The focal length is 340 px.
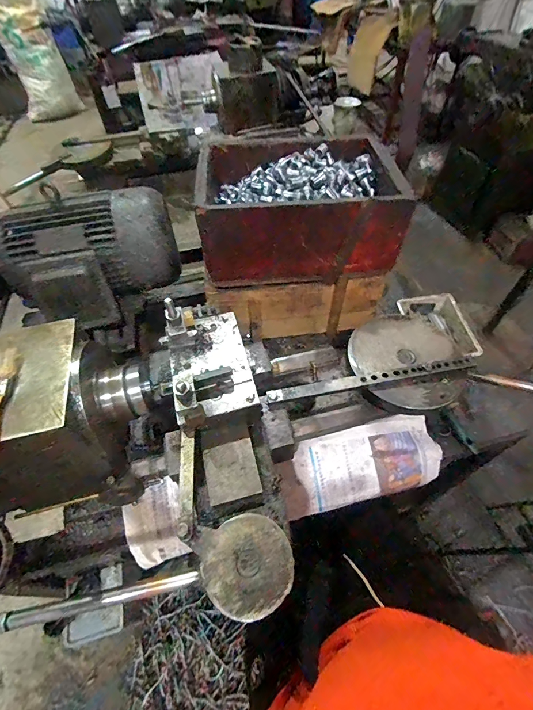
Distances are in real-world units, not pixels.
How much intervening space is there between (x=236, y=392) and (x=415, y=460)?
355 mm

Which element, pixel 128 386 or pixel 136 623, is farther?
pixel 136 623

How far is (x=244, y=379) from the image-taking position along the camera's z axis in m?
0.487

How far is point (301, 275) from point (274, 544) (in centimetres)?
45.0

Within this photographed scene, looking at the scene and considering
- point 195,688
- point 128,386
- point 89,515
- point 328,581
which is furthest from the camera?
point 195,688

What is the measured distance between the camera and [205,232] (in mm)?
557

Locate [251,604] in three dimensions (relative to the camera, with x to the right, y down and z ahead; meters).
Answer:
(-0.016, 0.265, 0.363)

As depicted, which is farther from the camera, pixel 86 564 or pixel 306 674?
pixel 86 564

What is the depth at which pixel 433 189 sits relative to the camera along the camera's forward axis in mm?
2359

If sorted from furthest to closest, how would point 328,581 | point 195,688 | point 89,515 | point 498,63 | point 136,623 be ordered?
point 498,63 → point 136,623 → point 195,688 → point 89,515 → point 328,581

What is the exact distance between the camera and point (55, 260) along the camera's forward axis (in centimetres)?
57.7

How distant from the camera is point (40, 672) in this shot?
1.017 meters

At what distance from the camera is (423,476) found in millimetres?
597

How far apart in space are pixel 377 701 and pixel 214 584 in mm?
205

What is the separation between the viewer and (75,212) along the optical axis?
2.019 ft

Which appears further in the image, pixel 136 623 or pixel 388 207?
pixel 136 623

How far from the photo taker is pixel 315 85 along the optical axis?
1132mm

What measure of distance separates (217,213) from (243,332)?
27.2 centimetres

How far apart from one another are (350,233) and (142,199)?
0.390 m

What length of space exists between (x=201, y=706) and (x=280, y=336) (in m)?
1.007

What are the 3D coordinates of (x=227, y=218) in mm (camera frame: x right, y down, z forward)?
(-62, -218, 547)

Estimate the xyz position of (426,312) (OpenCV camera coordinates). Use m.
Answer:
(0.376, -0.099, 0.802)

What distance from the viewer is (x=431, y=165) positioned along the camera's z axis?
241.0cm
